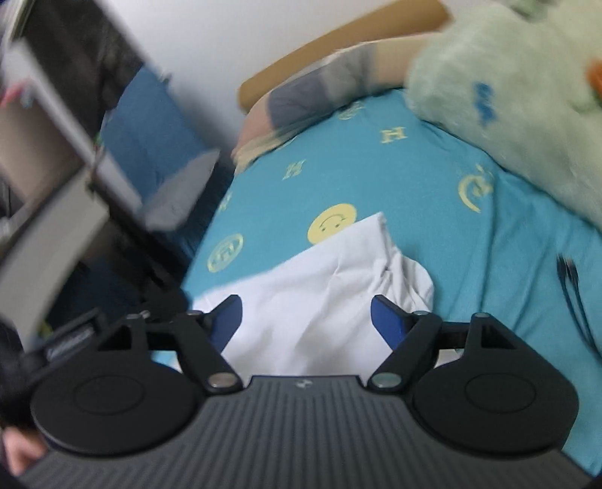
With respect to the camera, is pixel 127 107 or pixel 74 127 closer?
pixel 127 107

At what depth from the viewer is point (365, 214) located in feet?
1.083

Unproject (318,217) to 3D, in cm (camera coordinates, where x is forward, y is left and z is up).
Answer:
(37.8, -1.9, 1.7)

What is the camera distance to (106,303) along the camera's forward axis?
905 millimetres

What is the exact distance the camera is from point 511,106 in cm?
20.3

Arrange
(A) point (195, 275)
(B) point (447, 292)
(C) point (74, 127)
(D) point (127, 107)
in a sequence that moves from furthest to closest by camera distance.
(C) point (74, 127)
(D) point (127, 107)
(A) point (195, 275)
(B) point (447, 292)

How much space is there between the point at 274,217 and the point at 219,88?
2.974ft

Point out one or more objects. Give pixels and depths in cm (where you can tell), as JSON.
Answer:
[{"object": "dark cable", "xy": [576, 286]}, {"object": "yellow smiley", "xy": [332, 223], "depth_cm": 35.3}, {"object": "garment", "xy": [320, 286]}]

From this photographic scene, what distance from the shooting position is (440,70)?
0.922 feet

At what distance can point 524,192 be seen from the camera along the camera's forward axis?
0.238m

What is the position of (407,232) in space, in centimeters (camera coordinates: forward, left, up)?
(27.9, -10.7, -0.2)

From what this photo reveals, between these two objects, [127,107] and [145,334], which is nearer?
[145,334]

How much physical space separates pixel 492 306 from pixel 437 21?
0.919m

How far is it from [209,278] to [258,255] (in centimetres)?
10.6

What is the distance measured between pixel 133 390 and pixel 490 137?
0.355 meters

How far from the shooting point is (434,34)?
536mm

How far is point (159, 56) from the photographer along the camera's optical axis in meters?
0.960

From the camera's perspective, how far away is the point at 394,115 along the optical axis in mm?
473
